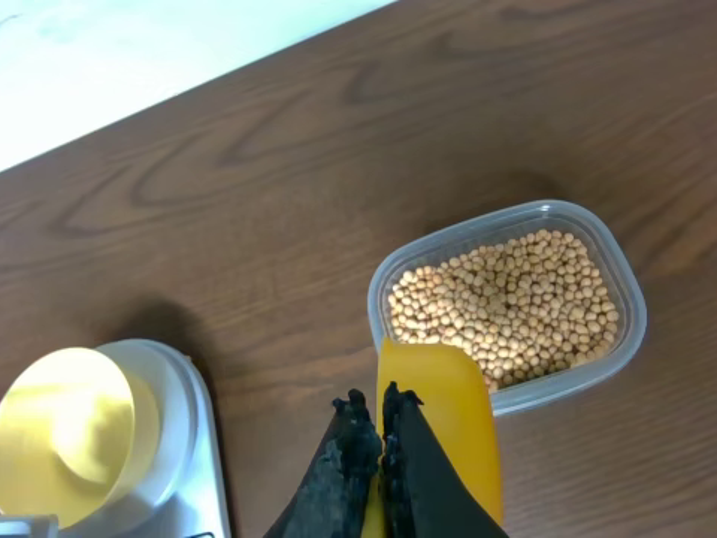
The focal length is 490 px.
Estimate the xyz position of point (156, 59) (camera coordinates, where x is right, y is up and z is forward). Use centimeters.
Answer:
(-20.0, 20.8, 47.8)

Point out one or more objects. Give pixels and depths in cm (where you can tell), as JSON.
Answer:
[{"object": "clear tub", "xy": [631, 322]}, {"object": "yellow scoop", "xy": [441, 420]}, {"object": "tan beans", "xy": [504, 307], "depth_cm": 31.6}]

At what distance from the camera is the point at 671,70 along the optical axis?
39.9cm

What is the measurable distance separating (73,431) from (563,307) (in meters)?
0.373

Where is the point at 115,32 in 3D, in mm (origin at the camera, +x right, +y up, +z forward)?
(-222, 217, 441)

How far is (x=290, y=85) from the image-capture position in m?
0.492

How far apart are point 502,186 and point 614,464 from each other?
0.221 m

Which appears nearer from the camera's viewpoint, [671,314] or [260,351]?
[671,314]

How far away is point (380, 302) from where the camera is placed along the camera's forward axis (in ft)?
1.059

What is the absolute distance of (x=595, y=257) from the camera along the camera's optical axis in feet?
1.010

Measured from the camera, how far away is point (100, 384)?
0.370m

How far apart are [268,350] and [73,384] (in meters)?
0.148

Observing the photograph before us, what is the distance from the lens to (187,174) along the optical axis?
486 millimetres

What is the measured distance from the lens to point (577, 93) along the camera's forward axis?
41.3 cm

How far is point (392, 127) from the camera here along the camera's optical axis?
445 mm

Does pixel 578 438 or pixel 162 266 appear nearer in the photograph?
pixel 578 438

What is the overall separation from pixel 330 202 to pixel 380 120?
9.3 centimetres

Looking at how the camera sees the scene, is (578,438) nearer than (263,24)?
Yes
